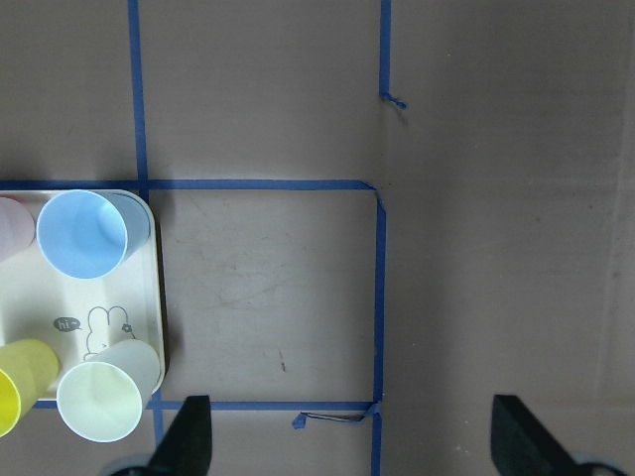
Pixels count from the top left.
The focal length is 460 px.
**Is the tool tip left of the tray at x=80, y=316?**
no

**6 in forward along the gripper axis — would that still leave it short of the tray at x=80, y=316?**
yes

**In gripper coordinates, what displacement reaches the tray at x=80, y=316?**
10.5 in to the left; 2.4 in down; 12.5 in forward

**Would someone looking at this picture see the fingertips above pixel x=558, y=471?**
yes

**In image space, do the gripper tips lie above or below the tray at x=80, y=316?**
below

